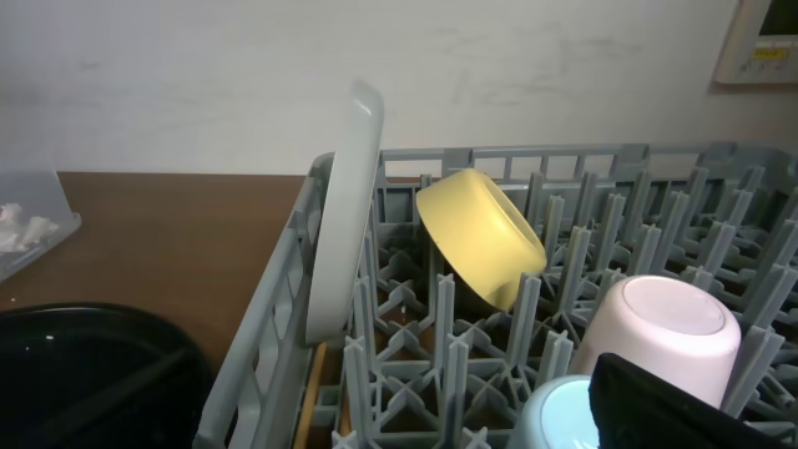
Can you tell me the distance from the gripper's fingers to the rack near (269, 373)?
~0.159m.

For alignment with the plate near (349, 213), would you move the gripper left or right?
Left.

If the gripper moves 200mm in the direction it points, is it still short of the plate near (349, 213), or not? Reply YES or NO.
NO.

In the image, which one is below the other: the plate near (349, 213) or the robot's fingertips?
The robot's fingertips.

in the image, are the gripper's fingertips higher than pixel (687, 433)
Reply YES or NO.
YES.

